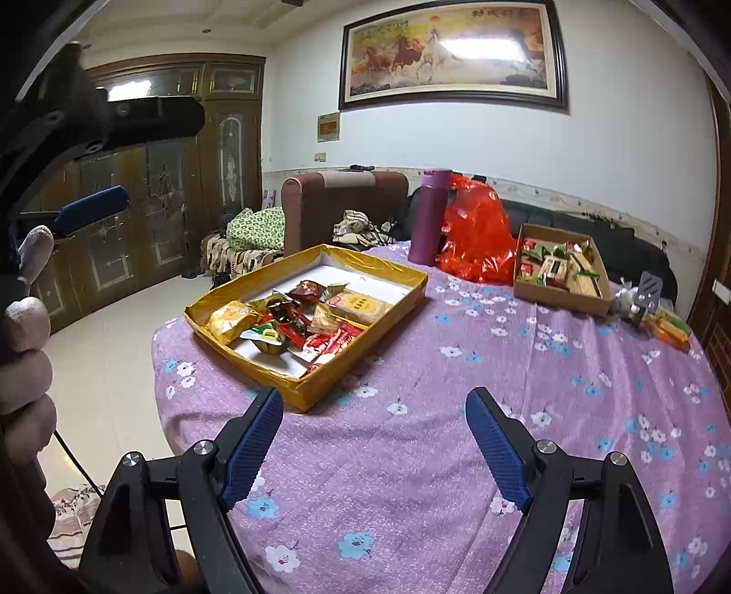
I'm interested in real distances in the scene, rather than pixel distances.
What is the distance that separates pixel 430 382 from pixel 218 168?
3338 millimetres

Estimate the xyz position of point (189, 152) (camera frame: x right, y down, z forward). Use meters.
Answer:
(-1.937, -1.715, 2.144)

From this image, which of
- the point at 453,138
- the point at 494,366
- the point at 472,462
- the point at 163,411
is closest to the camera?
the point at 472,462

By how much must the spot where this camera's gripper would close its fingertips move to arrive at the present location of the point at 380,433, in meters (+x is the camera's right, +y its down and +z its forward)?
(0.006, 0.067, 0.099)

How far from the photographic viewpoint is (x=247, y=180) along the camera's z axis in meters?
2.881

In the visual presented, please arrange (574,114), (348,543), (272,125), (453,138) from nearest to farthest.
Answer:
(348,543) < (574,114) < (453,138) < (272,125)

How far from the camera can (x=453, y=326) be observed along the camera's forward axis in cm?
39.5

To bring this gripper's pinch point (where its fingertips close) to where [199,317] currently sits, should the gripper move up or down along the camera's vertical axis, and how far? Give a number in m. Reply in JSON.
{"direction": "up", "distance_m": 0.032}

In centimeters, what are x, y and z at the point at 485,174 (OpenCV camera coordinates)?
(75.9, -94.4, 161.6)

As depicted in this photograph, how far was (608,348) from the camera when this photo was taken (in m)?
0.333

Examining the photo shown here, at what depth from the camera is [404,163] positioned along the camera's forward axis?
1.955 metres

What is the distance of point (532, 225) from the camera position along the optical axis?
63.1 centimetres

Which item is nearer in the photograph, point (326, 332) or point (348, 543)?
point (348, 543)

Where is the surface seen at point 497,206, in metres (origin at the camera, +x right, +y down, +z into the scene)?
(0.257, -0.222, 0.508)

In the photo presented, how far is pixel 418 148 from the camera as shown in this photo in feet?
6.009

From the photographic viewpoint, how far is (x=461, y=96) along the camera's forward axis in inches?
56.84

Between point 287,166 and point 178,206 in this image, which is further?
point 287,166

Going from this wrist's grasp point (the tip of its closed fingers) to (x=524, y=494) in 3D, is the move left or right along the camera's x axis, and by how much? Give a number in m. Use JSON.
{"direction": "right", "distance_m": 0.040}

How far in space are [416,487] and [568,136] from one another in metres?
1.950

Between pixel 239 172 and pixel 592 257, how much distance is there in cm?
344.1

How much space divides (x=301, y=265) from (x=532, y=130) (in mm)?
1745

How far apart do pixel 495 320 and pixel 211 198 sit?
3259 mm

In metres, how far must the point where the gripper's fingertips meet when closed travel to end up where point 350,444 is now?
0.116

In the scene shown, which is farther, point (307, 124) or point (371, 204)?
point (307, 124)

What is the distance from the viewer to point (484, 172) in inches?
63.61

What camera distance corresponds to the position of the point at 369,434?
0.229 meters

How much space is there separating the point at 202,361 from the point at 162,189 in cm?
297.5
